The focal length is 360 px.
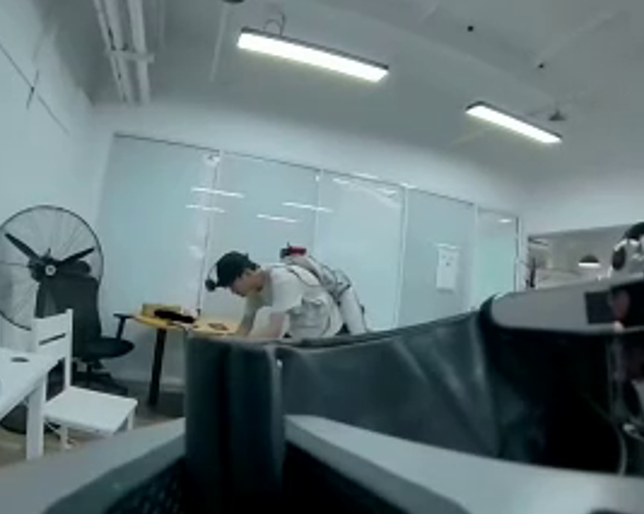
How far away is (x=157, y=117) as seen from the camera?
10.826 feet

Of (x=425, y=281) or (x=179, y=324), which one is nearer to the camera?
(x=179, y=324)

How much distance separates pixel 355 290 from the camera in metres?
4.114

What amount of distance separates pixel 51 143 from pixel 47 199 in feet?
1.482

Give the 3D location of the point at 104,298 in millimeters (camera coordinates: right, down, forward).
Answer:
(-2089, 432, 3127)

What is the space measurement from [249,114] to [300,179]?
0.899 metres

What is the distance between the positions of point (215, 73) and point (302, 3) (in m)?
1.208

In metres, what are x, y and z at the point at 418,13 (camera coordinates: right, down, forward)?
(1.038, -2.359, 3.186)

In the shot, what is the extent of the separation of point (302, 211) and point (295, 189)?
248 millimetres

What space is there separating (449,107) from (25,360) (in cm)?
519.0

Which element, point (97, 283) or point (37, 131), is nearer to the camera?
point (37, 131)

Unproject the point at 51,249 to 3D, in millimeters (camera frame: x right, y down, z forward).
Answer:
(-1705, -25, 1914)

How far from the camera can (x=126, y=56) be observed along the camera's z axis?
2.278 meters

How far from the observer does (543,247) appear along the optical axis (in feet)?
17.047

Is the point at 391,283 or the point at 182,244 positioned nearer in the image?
the point at 182,244

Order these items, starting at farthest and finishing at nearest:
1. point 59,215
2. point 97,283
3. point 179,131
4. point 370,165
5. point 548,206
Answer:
point 548,206
point 370,165
point 179,131
point 97,283
point 59,215

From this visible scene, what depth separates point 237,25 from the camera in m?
3.152

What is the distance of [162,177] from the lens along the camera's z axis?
10.947 ft

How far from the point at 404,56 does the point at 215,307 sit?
10.915 ft

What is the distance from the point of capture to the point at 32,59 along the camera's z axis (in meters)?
1.618

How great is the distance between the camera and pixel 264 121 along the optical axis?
3.733 meters

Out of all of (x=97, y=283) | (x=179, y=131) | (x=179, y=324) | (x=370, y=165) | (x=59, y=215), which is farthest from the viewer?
(x=370, y=165)

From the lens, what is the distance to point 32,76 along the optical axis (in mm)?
1674
